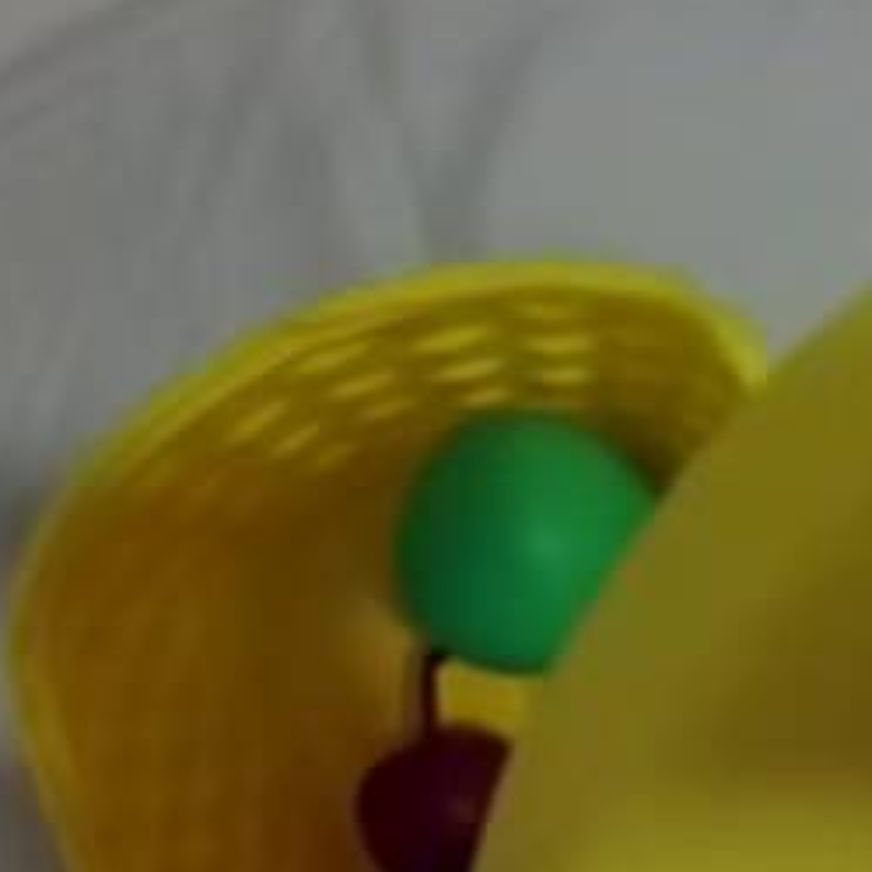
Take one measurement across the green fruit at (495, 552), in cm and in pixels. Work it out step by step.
Real size ≈ 6.8 cm
Endpoints: (434, 646), (580, 423)
Apparent size = √((580 - 434)² + (646 - 423)²) = 267 px
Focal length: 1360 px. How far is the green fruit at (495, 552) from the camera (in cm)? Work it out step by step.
Distance from the camera = focal length · real size / apparent size = 1360 · 6.8 / 267 = 34.6 cm
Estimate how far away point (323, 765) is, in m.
0.36
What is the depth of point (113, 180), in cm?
43.8
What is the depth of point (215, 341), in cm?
42.5
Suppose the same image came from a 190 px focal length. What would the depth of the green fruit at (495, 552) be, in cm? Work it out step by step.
Distance from the camera = focal length · real size / apparent size = 190 · 6.8 / 267 = 4.8 cm
